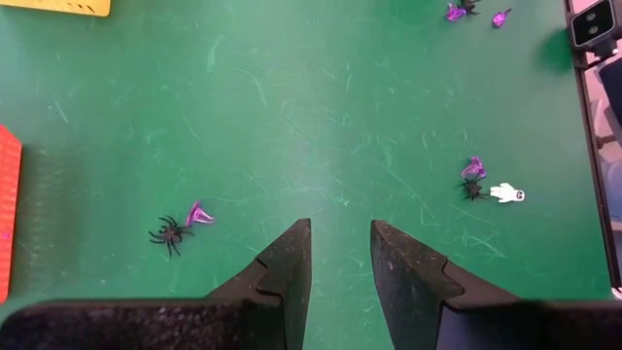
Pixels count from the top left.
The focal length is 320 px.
From the tips of the fingers, how far forward along the approach axis is the orange basket near x=10, y=142? No need to be exact.
The along-axis distance from the fingertips to the orange basket near x=10, y=142 works out to 0.13 meters.
What's the along-axis gap between the gripper tips and the purple trinket near x=500, y=17? No need to be exact.
The forward offset of the purple trinket near x=500, y=17 from the gripper's fingertips along the approach axis is 0.33 meters.
Up or down in the image to point at the purple trinket near x=500, y=17?
In the camera picture, the jaws need to travel toward the purple trinket near x=500, y=17 by going up.
Along the approach axis only, how far from the fingertips to the spider near x=169, y=237? No need to be exact.
Moving straight along its axis, the tool tip reaches the level of the spider near x=169, y=237 after 0.13 meters.
